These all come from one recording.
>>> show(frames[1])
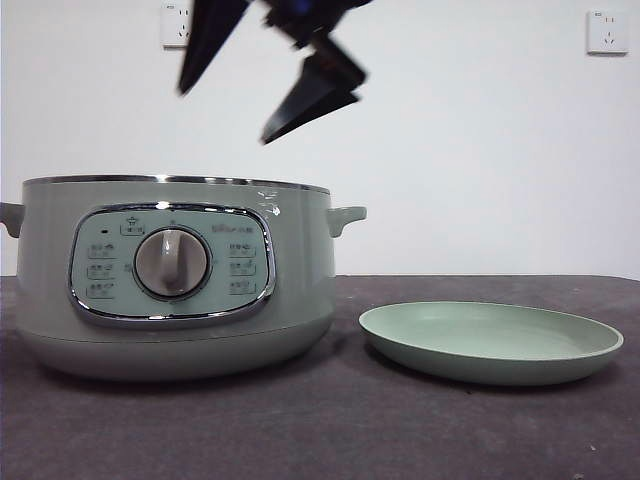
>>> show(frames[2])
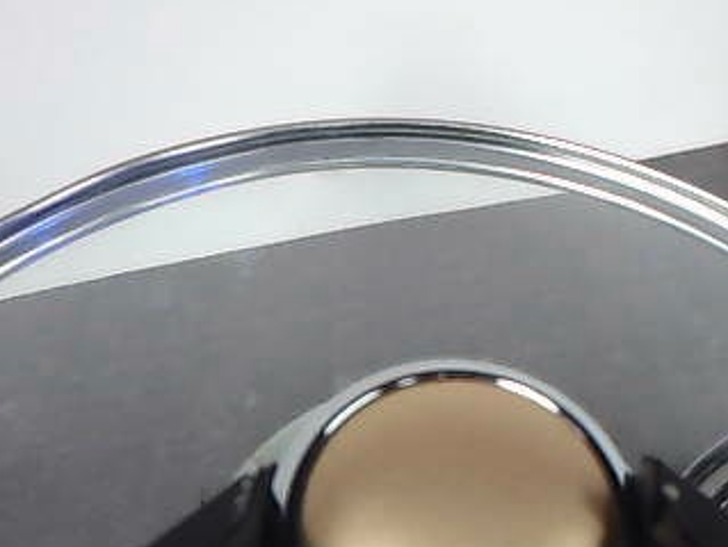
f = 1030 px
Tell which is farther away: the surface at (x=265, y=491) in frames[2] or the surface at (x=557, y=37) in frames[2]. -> The surface at (x=557, y=37) in frames[2].
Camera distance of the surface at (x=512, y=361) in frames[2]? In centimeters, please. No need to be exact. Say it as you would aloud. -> Seventy-two centimetres.
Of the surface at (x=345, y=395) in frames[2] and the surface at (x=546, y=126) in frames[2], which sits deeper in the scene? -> The surface at (x=546, y=126) in frames[2].
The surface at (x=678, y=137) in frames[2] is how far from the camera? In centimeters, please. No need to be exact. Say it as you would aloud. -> Eighty-five centimetres.
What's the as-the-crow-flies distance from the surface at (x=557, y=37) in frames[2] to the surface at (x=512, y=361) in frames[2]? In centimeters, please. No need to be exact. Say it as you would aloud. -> Twenty-six centimetres.
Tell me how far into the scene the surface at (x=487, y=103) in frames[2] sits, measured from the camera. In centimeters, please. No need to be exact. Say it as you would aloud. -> Eighty-three centimetres.
